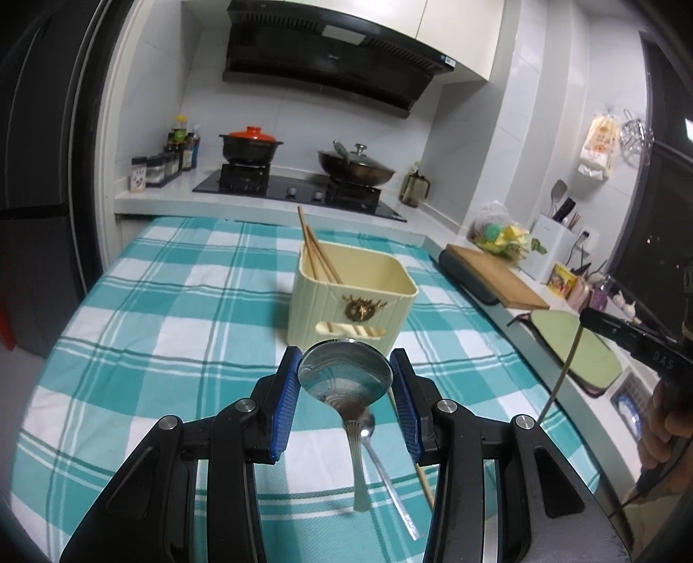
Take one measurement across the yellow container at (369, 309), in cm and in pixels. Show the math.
True span ~ 15.3 cm
Opposite edges: (292, 291), (407, 313)
Apparent span = sqrt((407 - 292)**2 + (313 - 291)**2) = 117 px
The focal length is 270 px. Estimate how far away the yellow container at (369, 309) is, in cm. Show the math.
Distance = focal length * true span / apparent span = 270 * 15.3 / 117 = 35.3 cm
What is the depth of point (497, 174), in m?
0.901
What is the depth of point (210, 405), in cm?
25.7
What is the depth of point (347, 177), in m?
0.938
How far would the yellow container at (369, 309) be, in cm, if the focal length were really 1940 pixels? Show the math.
Distance = focal length * true span / apparent span = 1940 * 15.3 / 117 = 253.7 cm
